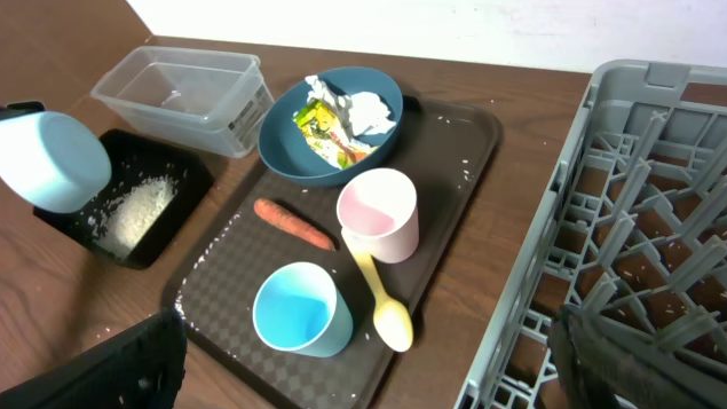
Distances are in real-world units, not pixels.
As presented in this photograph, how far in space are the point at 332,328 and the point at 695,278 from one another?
29.0 cm

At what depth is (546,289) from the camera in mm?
342

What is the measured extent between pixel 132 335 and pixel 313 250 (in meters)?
0.364

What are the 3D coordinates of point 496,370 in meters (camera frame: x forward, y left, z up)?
(0.281, -0.100, -0.126)

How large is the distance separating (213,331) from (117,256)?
22.4 centimetres

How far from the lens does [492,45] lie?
506 mm

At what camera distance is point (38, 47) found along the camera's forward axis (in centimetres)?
77.0

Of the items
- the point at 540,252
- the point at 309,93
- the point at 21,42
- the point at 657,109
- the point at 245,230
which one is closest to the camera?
the point at 540,252

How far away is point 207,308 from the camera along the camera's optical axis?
1.439 ft

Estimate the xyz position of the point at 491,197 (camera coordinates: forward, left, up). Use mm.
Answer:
(417, -143, 8)

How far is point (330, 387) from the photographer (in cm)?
35.2

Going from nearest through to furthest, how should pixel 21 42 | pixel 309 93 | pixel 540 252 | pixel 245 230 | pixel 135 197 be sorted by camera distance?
pixel 540 252
pixel 245 230
pixel 309 93
pixel 135 197
pixel 21 42

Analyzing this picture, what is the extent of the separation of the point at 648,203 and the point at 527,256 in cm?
16.7

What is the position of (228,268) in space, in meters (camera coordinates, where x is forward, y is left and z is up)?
(0.461, 0.169, -0.080)

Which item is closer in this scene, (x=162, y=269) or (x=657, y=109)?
(x=657, y=109)

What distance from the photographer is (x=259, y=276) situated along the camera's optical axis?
17.41 inches

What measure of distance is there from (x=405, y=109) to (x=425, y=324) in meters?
0.300

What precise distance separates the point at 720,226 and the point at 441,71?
0.370 m

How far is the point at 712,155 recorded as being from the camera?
332 mm

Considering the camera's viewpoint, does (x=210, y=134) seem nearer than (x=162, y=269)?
No

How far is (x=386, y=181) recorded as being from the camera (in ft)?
1.210

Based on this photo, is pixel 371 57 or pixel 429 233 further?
pixel 371 57

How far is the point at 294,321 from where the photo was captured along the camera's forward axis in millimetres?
352
